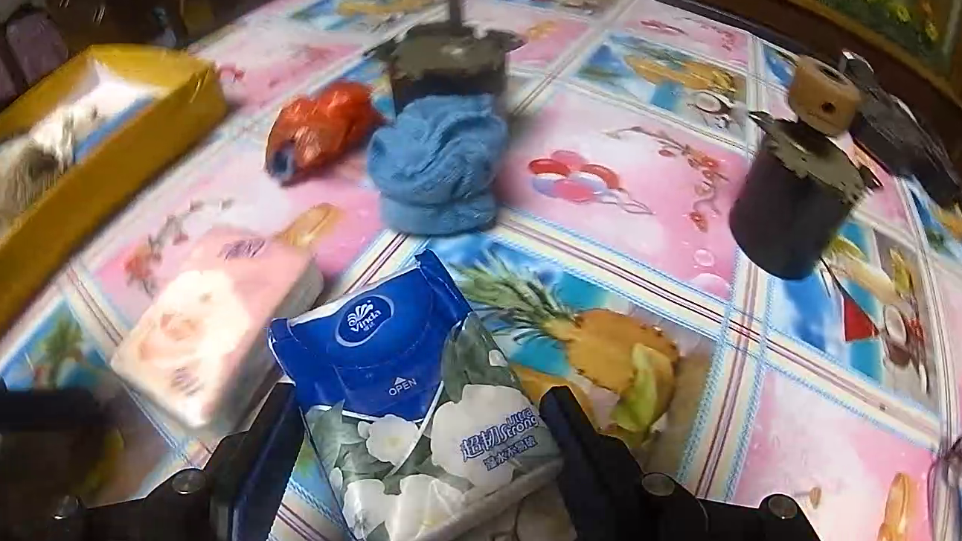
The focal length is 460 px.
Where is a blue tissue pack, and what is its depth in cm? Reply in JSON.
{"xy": [419, 413], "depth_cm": 10.8}
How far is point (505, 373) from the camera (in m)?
0.113
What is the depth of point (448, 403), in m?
0.109
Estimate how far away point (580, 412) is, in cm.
10.4
